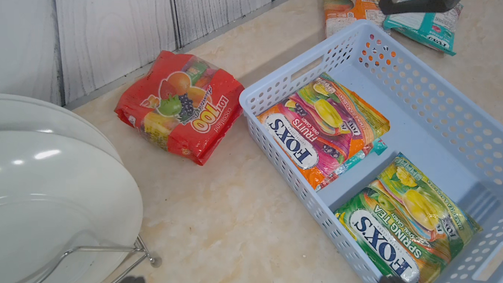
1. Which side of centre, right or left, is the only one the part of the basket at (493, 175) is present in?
right
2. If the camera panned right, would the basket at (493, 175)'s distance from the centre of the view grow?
no
